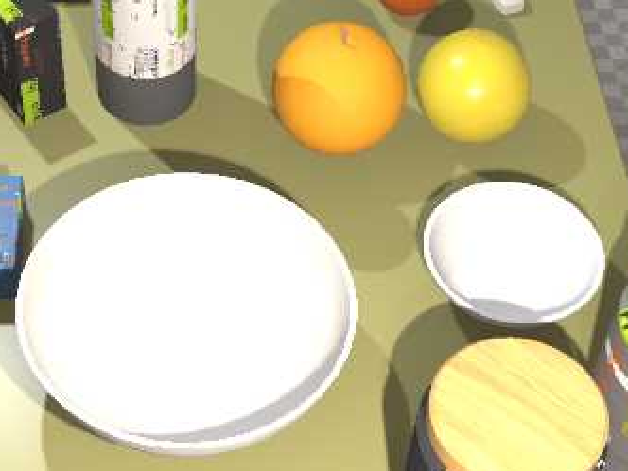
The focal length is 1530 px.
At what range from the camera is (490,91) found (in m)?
0.875

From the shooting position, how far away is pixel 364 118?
86.4cm

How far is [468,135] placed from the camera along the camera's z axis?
0.893m

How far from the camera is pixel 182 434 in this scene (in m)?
0.775

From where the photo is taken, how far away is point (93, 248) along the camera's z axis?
2.686 feet

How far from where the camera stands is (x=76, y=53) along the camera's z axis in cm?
95.0

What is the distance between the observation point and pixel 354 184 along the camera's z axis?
0.898m

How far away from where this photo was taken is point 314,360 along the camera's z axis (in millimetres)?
791

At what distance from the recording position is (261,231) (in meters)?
0.831
